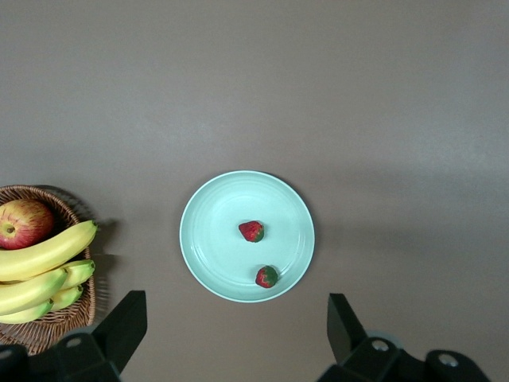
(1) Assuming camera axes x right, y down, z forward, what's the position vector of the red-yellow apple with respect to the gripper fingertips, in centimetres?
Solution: (-31.5, -2.5, 26.8)
